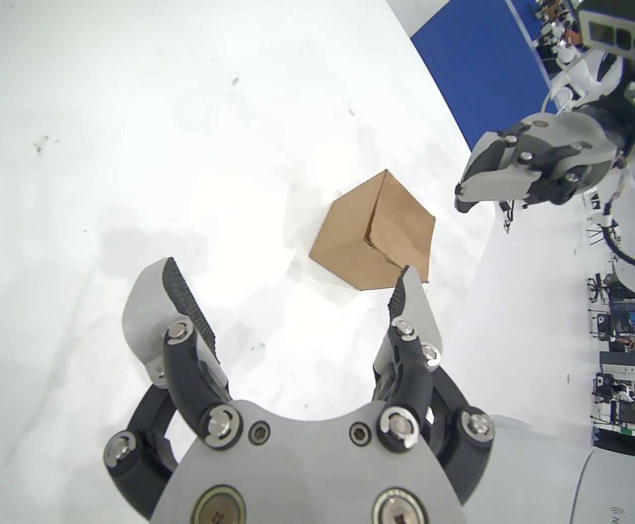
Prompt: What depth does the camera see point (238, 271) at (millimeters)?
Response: The camera is 212 millimeters from point (238, 271).

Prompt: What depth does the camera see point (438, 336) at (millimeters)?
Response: The camera is 86 millimeters from point (438, 336).

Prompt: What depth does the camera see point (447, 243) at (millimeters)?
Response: The camera is 407 millimeters from point (447, 243).

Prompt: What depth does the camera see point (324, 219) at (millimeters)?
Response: The camera is 270 millimeters from point (324, 219).

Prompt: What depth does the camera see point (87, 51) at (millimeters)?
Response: The camera is 166 millimeters from point (87, 51).

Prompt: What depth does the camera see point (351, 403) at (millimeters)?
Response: The camera is 257 millimeters from point (351, 403).

